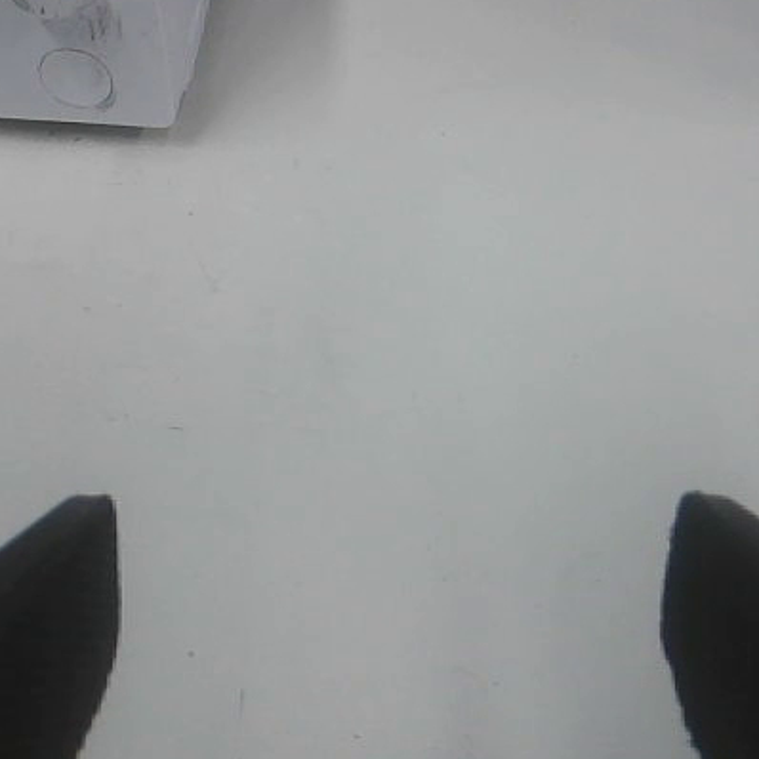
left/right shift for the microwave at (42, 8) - left 15.2 centimetres
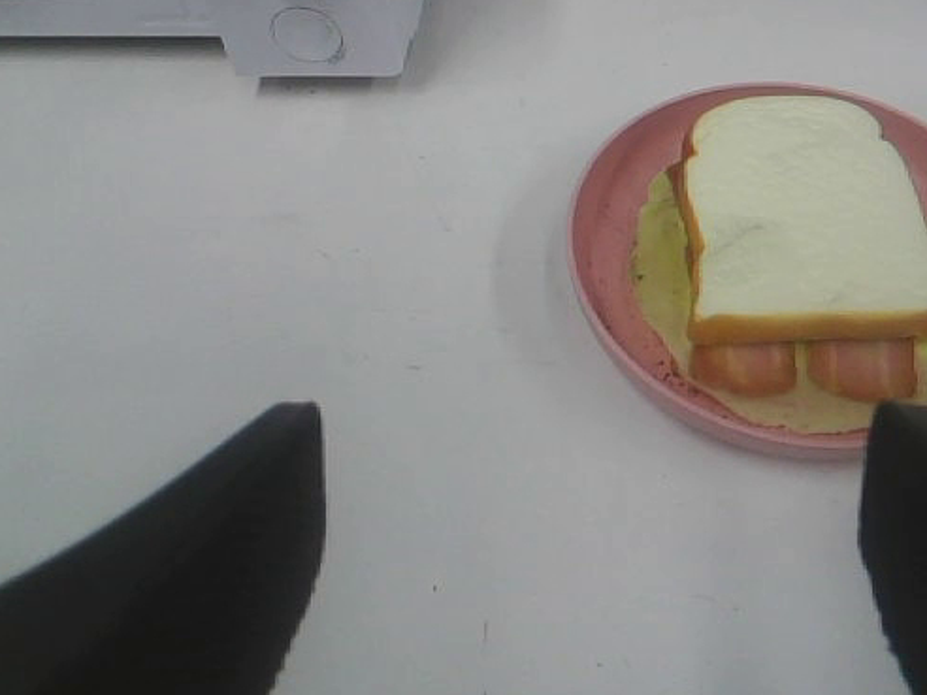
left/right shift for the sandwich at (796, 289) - right 8.6 centimetres
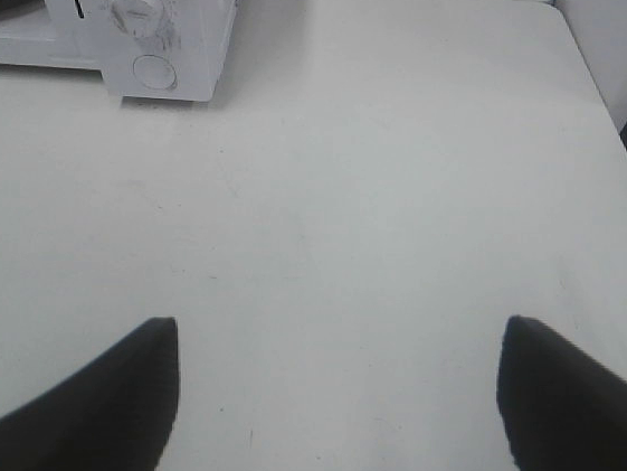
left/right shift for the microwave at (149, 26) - left 14.0 centimetres
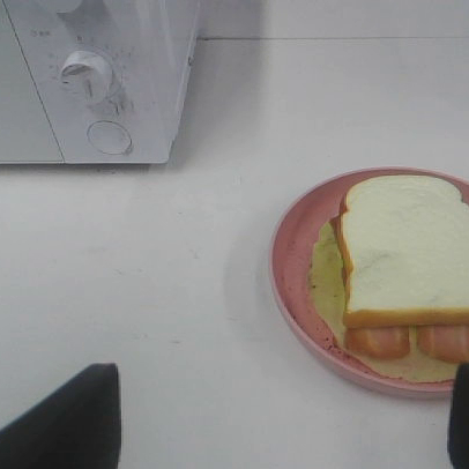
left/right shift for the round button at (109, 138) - left 14.5 centimetres
